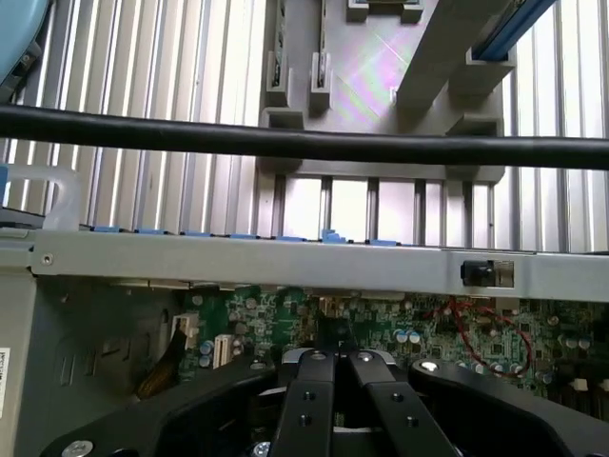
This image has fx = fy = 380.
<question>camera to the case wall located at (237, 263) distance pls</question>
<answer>It's about 0.138 m away.</answer>
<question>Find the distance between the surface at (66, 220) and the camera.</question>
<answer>About 0.172 m.</answer>
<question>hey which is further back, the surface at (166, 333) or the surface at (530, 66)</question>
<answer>The surface at (530, 66) is further away.</answer>
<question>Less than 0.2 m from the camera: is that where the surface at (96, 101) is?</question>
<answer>no</answer>
